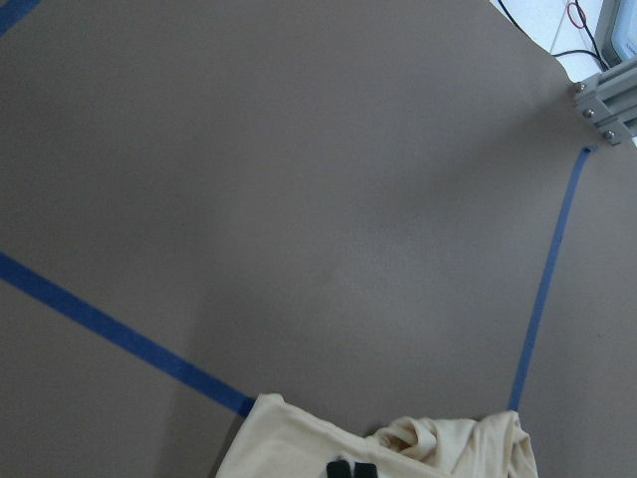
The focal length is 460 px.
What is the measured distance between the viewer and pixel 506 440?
324mm

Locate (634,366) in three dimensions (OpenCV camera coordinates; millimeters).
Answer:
(282, 112, 410)

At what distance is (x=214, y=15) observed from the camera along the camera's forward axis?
29.6cm

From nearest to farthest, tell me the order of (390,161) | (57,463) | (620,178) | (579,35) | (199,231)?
(57,463) → (199,231) → (390,161) → (620,178) → (579,35)

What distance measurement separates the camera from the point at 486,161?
38.0 cm

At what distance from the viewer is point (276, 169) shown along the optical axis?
11.55 inches

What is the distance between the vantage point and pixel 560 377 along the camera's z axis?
1.199 ft

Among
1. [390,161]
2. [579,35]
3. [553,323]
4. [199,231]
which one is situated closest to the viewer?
[199,231]

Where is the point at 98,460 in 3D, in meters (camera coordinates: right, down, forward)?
(-0.104, 0.104, 0.218)

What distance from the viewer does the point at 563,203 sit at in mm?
412

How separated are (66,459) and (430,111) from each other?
1.069 ft

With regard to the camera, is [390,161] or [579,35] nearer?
[390,161]

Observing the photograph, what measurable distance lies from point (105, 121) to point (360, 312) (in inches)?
7.37

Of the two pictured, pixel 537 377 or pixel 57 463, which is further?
pixel 537 377

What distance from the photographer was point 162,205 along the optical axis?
258mm

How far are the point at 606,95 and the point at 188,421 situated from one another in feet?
1.441

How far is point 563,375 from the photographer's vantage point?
1.207ft

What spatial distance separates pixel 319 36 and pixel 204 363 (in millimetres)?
236

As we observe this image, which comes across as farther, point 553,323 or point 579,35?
point 579,35

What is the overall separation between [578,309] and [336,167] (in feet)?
0.814

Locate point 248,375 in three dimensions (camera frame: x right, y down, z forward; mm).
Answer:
(-39, 75, 256)

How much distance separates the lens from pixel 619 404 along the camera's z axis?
0.391 metres

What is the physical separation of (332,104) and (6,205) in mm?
206
